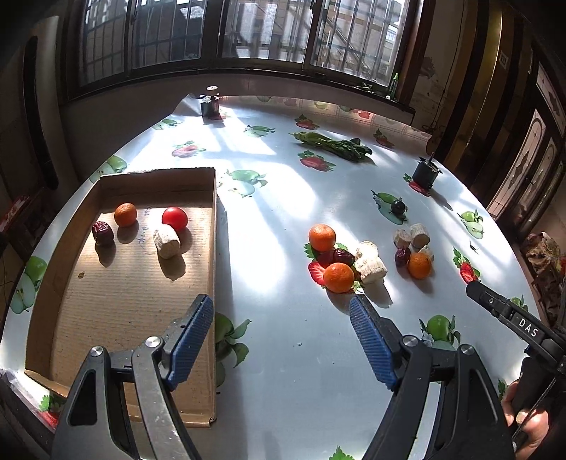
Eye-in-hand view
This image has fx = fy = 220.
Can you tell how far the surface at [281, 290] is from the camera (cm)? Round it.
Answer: 22 cm
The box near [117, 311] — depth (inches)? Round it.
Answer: 6 in
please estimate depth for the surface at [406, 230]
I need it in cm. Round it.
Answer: 32 cm
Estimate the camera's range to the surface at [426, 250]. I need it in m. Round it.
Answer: 0.26 m
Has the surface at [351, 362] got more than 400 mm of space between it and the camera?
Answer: No
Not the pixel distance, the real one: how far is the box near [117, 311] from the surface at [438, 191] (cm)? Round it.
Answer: 68 cm
